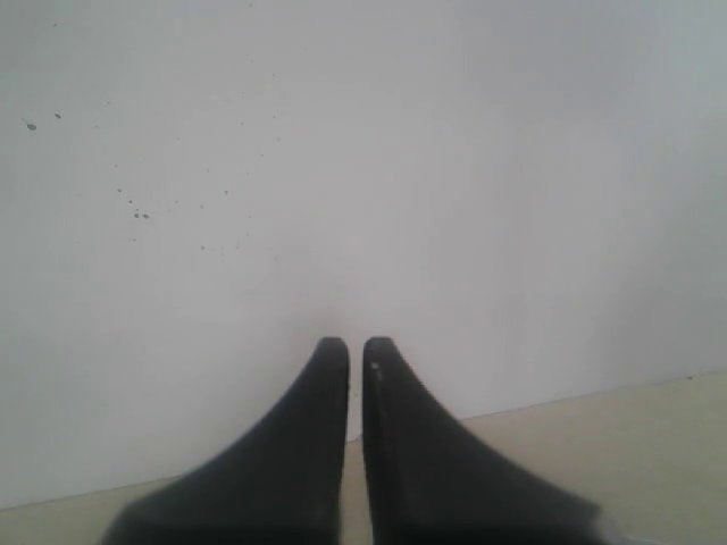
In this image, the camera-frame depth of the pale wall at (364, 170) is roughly 73.3 cm.
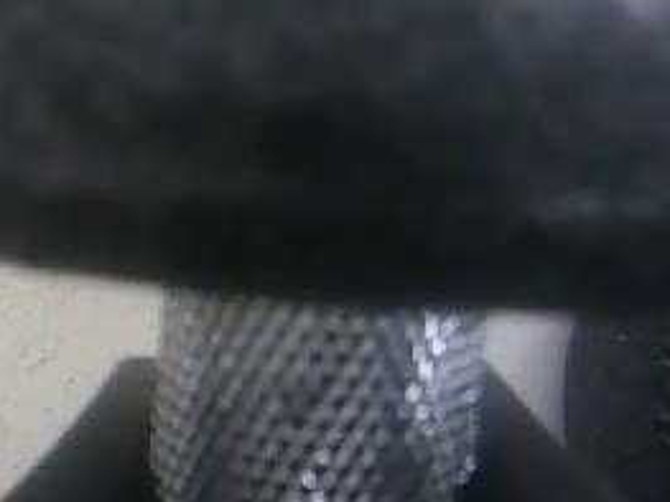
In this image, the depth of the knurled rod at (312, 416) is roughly 8.6 cm.
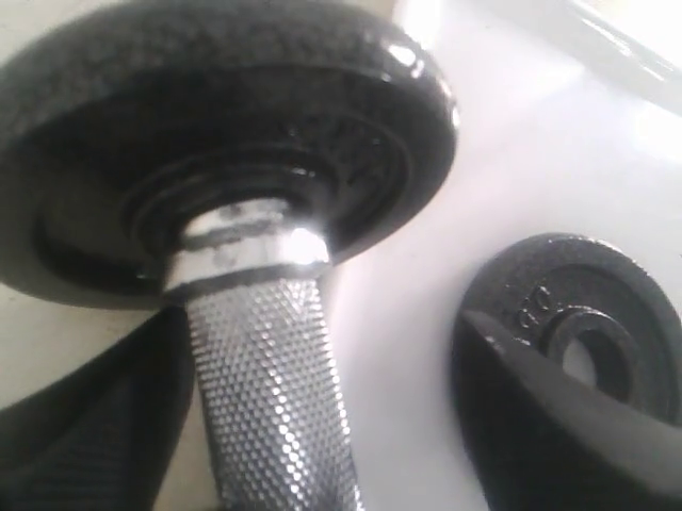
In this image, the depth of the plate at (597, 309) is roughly 16.5 cm.
